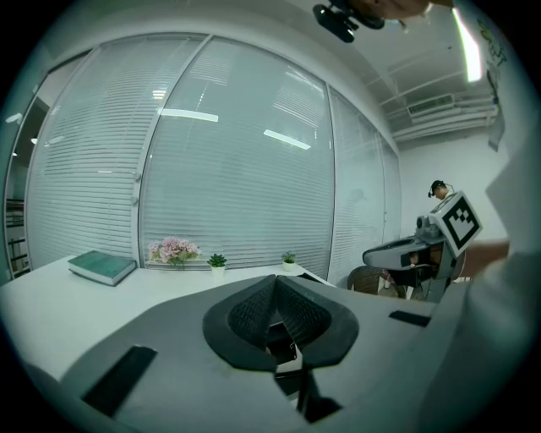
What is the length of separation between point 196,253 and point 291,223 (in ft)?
1.561

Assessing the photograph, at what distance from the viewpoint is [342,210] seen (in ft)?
2.894

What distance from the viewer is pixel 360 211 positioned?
1.009 metres

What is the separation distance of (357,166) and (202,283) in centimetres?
137.5

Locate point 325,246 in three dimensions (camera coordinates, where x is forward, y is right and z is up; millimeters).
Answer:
(813, 363, -205)

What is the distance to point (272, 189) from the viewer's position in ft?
2.075

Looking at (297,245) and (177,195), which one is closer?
(177,195)

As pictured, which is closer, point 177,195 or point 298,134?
point 177,195

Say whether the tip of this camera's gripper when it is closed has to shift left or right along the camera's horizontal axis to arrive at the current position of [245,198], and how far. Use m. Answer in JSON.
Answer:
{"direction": "left", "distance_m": 0.131}

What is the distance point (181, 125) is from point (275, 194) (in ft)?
1.857

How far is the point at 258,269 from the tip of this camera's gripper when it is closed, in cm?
51.3

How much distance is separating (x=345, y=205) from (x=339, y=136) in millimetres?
575

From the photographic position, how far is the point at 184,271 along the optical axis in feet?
1.466

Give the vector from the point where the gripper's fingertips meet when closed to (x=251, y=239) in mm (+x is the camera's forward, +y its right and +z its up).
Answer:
(482, -107, -58)

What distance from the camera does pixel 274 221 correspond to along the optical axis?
0.641m

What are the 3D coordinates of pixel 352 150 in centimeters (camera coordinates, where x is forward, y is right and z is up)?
(96.3, 71.6, 58.8)

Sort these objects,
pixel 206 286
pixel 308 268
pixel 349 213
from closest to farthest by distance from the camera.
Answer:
pixel 206 286, pixel 308 268, pixel 349 213

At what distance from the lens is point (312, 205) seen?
747mm

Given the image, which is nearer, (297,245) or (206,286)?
(206,286)

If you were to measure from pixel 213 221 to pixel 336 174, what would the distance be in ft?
2.814

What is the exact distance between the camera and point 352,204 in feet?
3.107

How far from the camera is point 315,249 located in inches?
30.38

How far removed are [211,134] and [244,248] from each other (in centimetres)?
55.3

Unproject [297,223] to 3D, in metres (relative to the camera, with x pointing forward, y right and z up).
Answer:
(0.705, 0.144, -0.042)

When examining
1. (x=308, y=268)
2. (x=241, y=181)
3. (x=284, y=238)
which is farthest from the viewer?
(x=308, y=268)

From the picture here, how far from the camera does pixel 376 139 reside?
1300 millimetres

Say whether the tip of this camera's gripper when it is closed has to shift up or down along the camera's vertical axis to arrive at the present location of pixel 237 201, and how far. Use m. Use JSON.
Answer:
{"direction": "up", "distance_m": 0.119}
